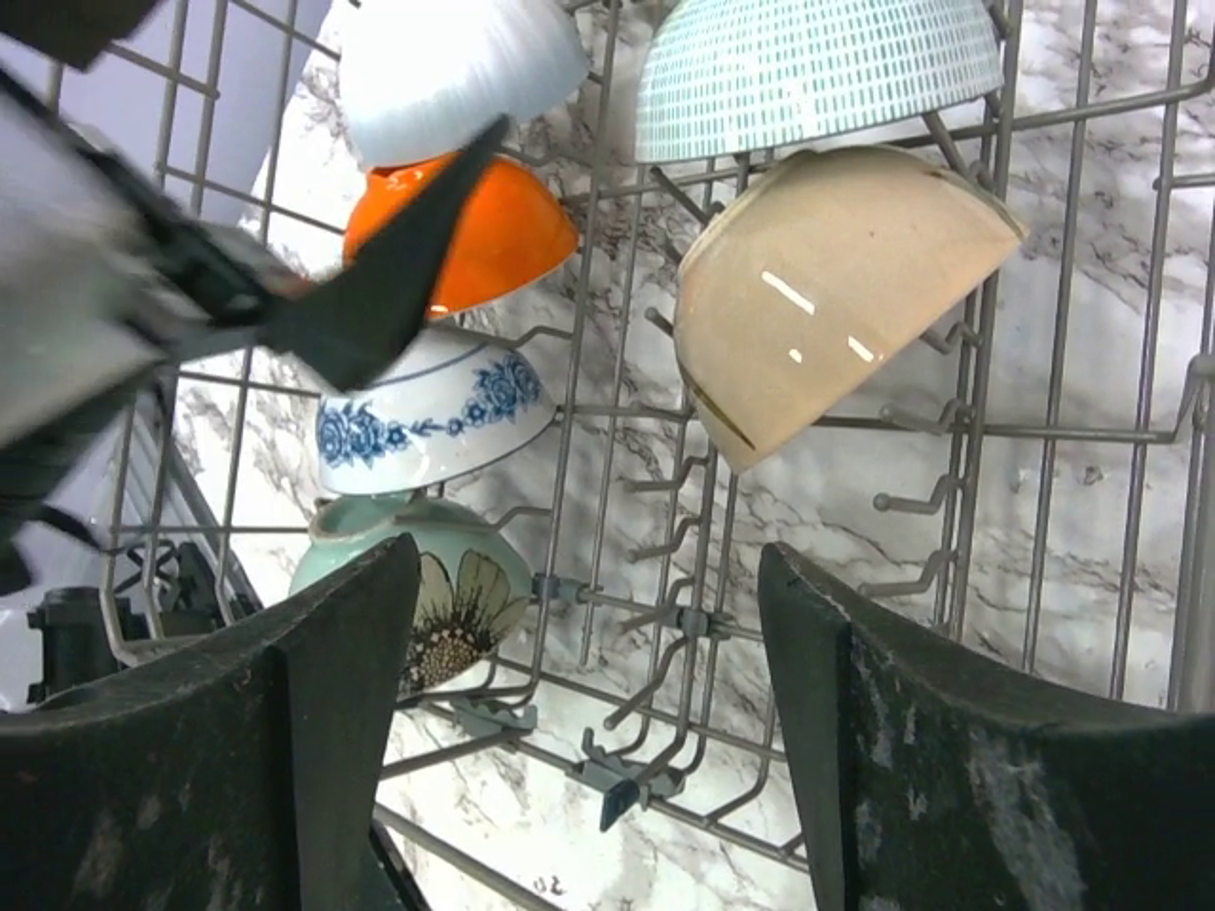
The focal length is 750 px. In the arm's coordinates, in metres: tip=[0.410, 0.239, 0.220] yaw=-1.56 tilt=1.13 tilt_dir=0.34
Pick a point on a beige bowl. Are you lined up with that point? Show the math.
Beige bowl: at (849, 247)
Going straight down, the gripper lands at: (878, 565)
Error right in the picture ≈ 0.037 m (as if seen from straight overhead; perspective puts the point's pixel left of the landing spot)
Error up in the picture ≈ 0.081 m
Picture right, in the arm's axes = (cos(yaw), sin(yaw)) = (cos(-1.56), sin(-1.56)) = (0.011, -1.000)
Picture up, in the arm's axes = (-sin(yaw), cos(yaw)) = (1.000, 0.011)
Move = error right * picture right + error up * picture up = 0.037 * (0.011, -1.000) + 0.081 * (1.000, 0.011) = (0.081, -0.036) m
Target = tip + move = (0.410, 0.239) + (0.081, -0.036) = (0.491, 0.203) m
Length of the move = sqrt(0.081^2 + (-0.036)^2) = 0.089 m
Lined up (within 0.02 m)? 0.089 >= 0.02, so no
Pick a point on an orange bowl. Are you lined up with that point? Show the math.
Orange bowl: at (517, 232)
Going straight down, the gripper lands at: (878, 565)
Error right in the picture ≈ -0.117 m
Error up in the picture ≈ 0.146 m
Picture right, in the arm's axes = (cos(yaw), sin(yaw)) = (cos(-1.56), sin(-1.56)) = (0.011, -1.000)
Picture up, in the arm's axes = (-sin(yaw), cos(yaw)) = (1.000, 0.011)
Move = error right * picture right + error up * picture up = -0.117 * (0.011, -1.000) + 0.146 * (1.000, 0.011) = (0.145, 0.119) m
Target = tip + move = (0.410, 0.239) + (0.145, 0.119) = (0.555, 0.358) m
Length of the move = sqrt(0.145^2 + 0.119^2) = 0.188 m
Lined up (within 0.02 m)? 0.188 >= 0.02, so no
